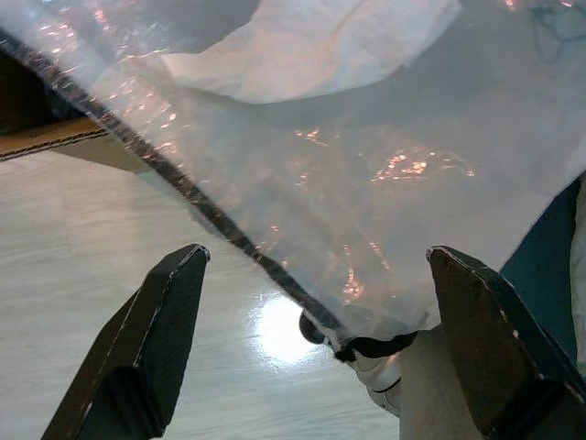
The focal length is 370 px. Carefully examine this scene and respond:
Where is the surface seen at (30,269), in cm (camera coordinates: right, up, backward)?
(-43.0, -8.2, -60.3)

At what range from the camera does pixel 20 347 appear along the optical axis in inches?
23.60

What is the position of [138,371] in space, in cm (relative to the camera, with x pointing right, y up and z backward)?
(-2.8, -2.8, -6.7)

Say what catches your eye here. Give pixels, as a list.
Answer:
- crinkled clear plastic bag (365, 183)

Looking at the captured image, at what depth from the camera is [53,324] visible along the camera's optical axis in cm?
60.3

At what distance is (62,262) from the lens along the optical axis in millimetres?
604

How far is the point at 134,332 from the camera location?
0.07 meters

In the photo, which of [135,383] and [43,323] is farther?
[43,323]

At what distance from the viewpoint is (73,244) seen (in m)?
0.61

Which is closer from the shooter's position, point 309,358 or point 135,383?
point 135,383

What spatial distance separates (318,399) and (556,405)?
2.352 ft

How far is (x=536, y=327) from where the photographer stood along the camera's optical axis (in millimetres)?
74

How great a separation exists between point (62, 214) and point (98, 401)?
0.65 meters

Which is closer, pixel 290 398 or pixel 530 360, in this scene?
pixel 530 360

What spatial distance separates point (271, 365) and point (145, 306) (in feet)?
2.21

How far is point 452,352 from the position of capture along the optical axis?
92 millimetres

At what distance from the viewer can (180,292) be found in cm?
8.8
